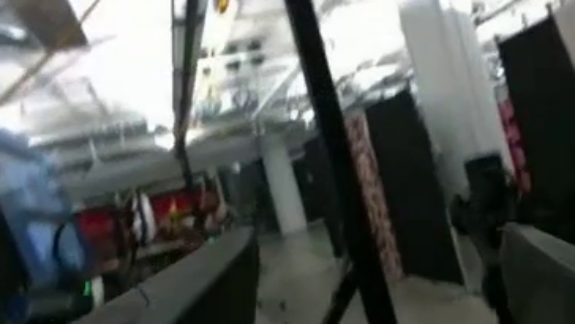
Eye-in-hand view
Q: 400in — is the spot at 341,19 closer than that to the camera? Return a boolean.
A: True
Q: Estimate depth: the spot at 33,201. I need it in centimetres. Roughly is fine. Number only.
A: 122
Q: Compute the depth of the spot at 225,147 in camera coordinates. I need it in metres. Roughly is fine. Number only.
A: 4.81
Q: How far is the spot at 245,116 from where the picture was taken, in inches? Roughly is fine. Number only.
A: 191
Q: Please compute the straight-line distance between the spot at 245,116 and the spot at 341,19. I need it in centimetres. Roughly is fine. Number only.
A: 127
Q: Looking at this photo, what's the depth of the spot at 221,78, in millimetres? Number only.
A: 4865
